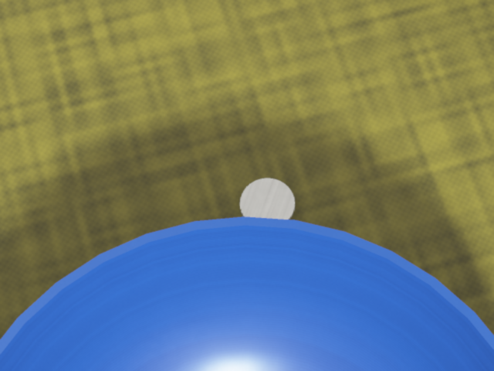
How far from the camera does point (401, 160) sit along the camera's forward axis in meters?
0.504

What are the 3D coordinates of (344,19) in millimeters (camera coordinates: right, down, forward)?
(39, -66, 529)

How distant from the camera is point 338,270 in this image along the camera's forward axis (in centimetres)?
43.6

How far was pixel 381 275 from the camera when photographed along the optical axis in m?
0.429

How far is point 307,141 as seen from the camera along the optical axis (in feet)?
1.665

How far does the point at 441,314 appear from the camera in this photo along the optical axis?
422 millimetres

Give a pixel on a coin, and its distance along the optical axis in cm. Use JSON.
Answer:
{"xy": [267, 199], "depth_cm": 49.5}

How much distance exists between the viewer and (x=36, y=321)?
0.417 meters

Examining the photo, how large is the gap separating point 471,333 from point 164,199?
0.137 meters

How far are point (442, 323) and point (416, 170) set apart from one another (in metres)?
0.092

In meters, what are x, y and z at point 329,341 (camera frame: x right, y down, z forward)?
(0.028, 0.053, 0.452)

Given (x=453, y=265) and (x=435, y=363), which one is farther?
(x=453, y=265)

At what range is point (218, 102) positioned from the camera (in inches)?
20.26

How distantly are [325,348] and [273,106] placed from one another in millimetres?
107

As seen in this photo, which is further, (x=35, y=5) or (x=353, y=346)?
(x=35, y=5)

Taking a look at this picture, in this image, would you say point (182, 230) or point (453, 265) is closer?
point (182, 230)

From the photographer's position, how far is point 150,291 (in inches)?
17.38

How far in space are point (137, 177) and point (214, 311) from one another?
74 millimetres
